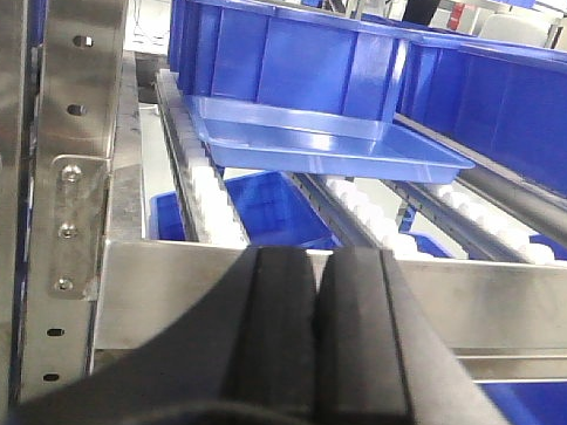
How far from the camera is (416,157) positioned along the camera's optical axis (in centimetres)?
74.4

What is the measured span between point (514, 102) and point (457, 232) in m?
0.31

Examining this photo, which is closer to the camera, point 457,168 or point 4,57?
point 4,57

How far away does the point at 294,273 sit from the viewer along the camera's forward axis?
10.1 centimetres

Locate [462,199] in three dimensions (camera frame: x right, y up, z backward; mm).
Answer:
(212, 15, -686)

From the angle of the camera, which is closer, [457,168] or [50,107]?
[50,107]

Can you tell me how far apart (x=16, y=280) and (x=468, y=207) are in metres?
0.47

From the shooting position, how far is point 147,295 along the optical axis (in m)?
0.41

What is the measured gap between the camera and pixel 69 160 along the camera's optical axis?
0.39m

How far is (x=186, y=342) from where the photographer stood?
0.262 feet

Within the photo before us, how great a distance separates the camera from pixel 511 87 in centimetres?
86.7

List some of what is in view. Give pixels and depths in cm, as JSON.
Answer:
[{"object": "blue tray", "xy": [320, 136], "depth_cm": 84.1}, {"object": "roller lanes", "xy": [197, 183], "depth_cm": 55.4}, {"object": "deep blue bin", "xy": [284, 54], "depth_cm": 84.7}]

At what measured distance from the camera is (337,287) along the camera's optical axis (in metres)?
0.10

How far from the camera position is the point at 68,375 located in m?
0.45

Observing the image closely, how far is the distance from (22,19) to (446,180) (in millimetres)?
519

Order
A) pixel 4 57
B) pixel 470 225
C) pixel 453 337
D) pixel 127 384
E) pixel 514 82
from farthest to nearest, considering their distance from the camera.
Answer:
1. pixel 514 82
2. pixel 470 225
3. pixel 453 337
4. pixel 4 57
5. pixel 127 384

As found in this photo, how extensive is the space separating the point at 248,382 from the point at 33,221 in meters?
0.36

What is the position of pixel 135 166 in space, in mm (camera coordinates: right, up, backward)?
(-121, 38, -482)
